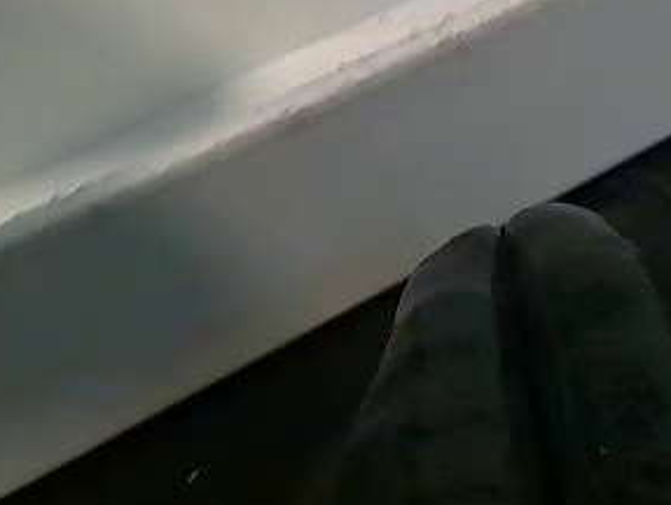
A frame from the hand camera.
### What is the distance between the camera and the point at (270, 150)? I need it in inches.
3.8 in

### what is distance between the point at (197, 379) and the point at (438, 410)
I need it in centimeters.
6.0 cm

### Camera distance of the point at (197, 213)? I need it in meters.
0.098 m

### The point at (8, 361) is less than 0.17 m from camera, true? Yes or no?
Yes

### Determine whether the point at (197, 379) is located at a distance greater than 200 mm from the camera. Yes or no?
No

